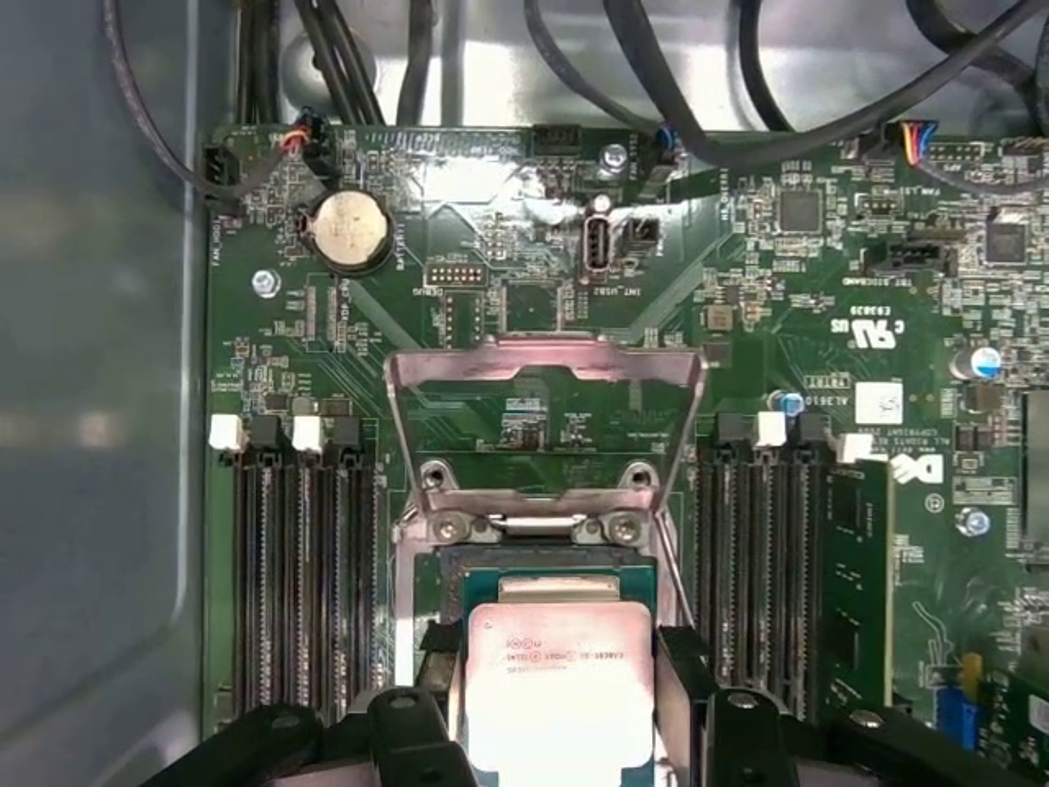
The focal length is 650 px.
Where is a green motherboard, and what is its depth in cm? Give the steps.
Pixel: (840, 287)
Edge pixels: (245, 427), (1025, 427)
Size in the image = 1025 - 245 = 780 px
Physical size: about 21.2 cm
Depth = focal length * physical size / size in the image = 650 * 21.2 / 780 = 17.7 cm
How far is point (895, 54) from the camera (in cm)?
19.5
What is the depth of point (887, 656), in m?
0.146
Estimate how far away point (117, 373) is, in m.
0.143
